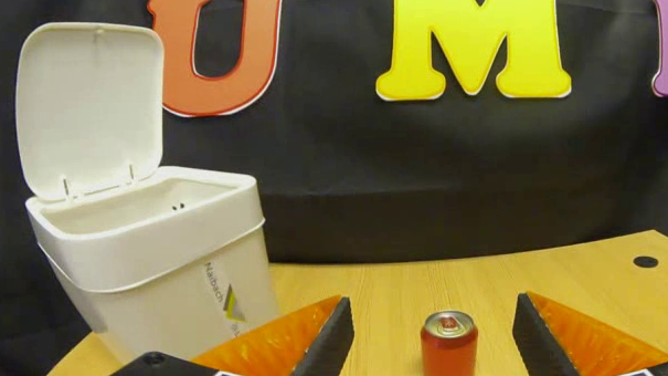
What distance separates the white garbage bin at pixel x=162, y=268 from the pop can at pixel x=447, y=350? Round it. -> 26 cm
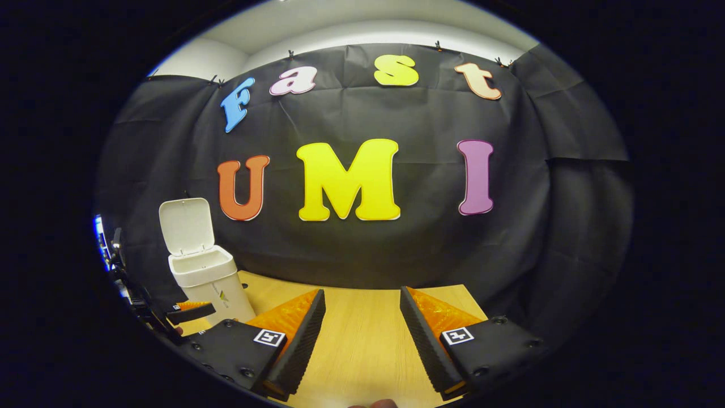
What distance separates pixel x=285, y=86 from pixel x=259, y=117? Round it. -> 21 cm
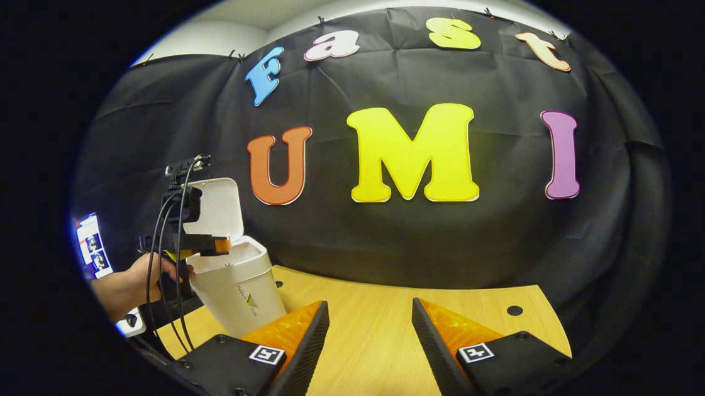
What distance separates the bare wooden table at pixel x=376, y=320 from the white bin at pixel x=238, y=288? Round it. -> 38 cm
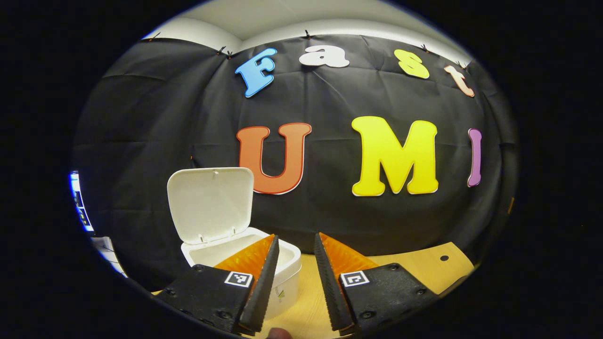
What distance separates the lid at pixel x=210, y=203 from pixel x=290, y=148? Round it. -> 35 cm
